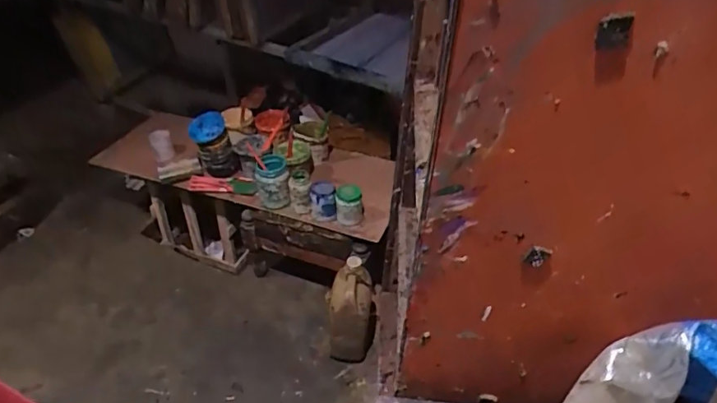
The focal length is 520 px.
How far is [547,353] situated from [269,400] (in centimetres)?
118.5

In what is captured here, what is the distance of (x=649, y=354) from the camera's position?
22.50 inches

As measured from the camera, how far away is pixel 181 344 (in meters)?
1.822

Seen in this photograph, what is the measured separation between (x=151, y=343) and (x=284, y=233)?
2.109 ft

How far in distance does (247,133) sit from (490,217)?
1.861 meters

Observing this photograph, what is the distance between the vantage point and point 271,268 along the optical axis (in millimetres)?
2202

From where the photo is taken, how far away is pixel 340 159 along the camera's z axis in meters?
2.094

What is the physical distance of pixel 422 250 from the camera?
625 millimetres

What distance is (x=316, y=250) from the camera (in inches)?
73.58

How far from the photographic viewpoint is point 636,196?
0.542 m

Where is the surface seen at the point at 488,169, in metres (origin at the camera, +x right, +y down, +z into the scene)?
(0.134, -0.033, 0.533)

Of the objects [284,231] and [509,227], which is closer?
[509,227]

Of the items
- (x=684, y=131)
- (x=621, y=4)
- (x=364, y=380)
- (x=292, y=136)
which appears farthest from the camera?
(x=292, y=136)

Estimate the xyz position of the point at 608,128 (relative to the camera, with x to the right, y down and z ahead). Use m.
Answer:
(0.237, -0.069, 0.496)

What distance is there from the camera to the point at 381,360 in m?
1.686

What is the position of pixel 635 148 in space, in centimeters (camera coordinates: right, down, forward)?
(27.1, -5.2, 51.1)

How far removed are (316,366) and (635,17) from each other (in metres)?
1.596

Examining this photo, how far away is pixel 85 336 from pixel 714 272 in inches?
80.77

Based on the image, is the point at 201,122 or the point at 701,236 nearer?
the point at 701,236

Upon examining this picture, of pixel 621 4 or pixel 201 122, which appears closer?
pixel 621 4

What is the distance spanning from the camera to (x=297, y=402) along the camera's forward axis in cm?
168.4

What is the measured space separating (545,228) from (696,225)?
158 millimetres

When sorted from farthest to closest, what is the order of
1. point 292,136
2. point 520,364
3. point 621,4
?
1. point 292,136
2. point 520,364
3. point 621,4
